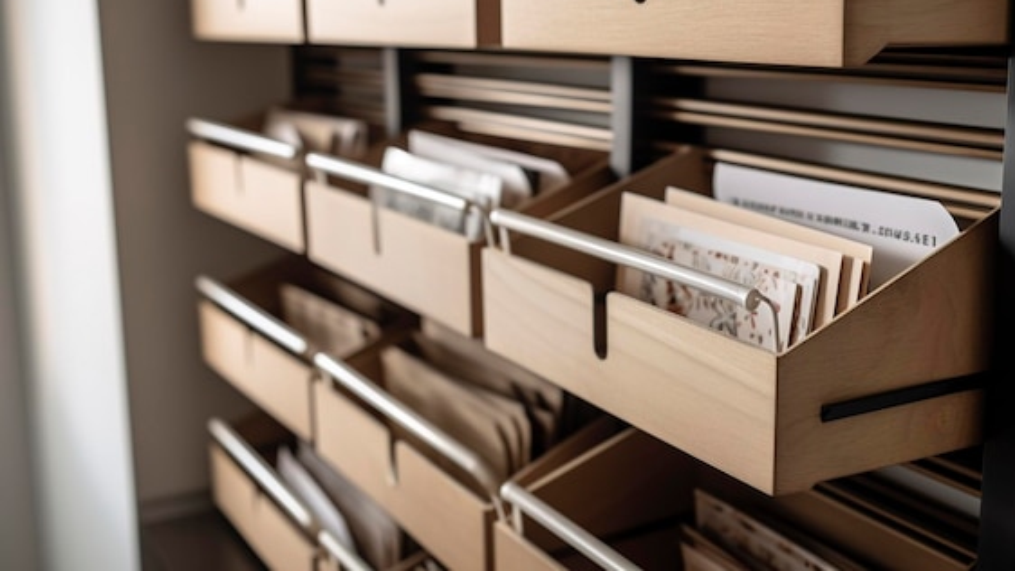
| the wooden box @ (x=746, y=387) observed depth (metres) | 1.5 |
| object length the wooden box @ (x=746, y=387) (metres) | 0.4 |
| the document in drawer @ (x=844, y=214) depth value (metres) | 1.7 |
